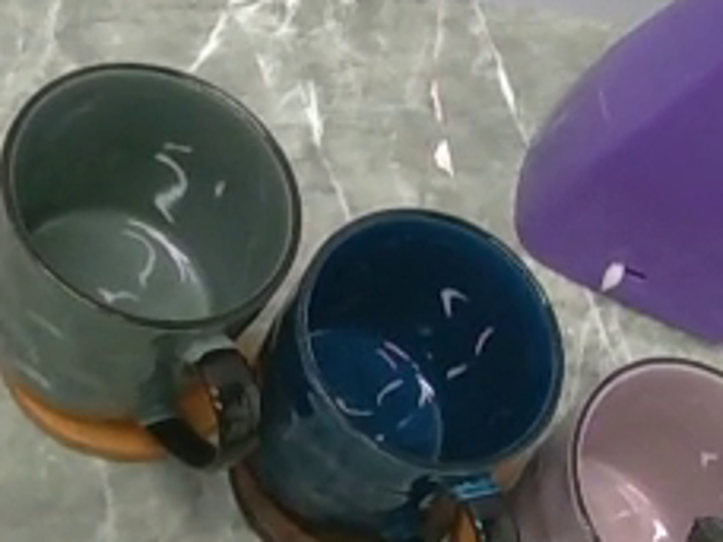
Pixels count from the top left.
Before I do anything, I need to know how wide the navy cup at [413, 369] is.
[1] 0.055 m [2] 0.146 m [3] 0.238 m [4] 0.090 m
4
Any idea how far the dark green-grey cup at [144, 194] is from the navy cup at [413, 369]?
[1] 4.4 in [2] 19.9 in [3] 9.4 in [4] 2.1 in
1
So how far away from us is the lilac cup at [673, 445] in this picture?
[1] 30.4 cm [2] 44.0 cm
2
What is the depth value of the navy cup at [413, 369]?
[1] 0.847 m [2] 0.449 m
2
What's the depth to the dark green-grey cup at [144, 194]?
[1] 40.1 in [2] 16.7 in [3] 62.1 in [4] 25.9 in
2
